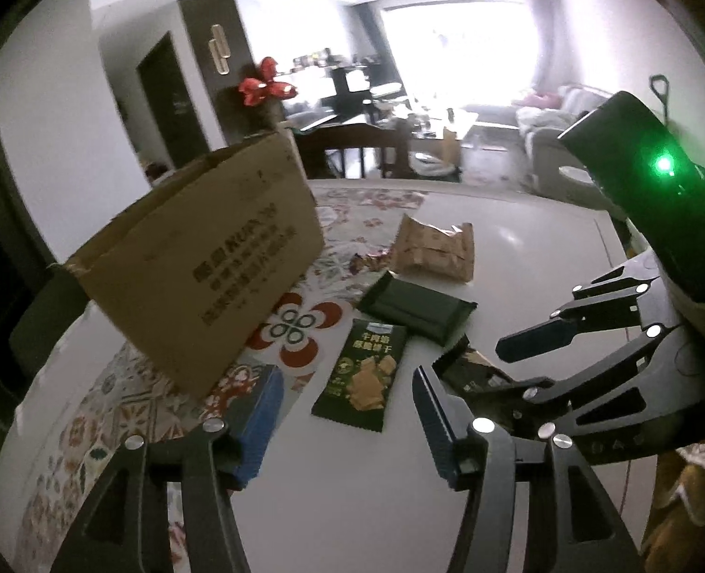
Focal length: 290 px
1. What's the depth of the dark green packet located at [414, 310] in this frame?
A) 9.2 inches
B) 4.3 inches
A)
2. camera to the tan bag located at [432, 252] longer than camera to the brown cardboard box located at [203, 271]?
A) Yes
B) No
A)
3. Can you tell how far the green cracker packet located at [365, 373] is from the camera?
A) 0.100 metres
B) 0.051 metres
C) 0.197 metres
C)
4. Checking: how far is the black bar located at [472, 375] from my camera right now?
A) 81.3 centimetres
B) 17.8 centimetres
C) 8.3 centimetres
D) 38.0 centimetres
B)
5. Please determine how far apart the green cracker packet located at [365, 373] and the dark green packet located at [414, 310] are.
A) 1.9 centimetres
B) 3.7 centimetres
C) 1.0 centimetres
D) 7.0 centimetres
D)
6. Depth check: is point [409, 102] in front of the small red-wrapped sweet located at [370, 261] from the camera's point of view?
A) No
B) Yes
A)
